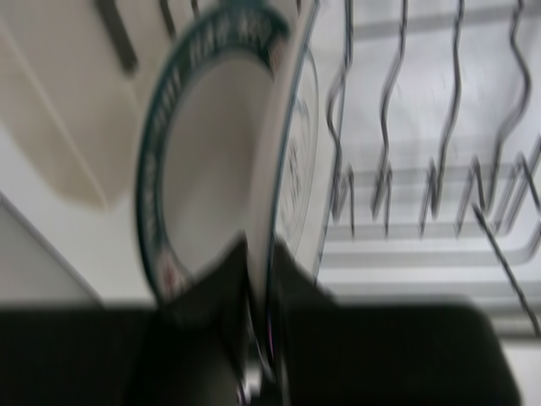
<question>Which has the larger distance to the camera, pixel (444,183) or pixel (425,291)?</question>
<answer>pixel (425,291)</answer>
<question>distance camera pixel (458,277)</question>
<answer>0.355 m</answer>
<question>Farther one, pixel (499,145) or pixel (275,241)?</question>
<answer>pixel (499,145)</answer>
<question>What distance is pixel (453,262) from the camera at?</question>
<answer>0.343 m</answer>
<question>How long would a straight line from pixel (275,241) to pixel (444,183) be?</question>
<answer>0.213 m</answer>
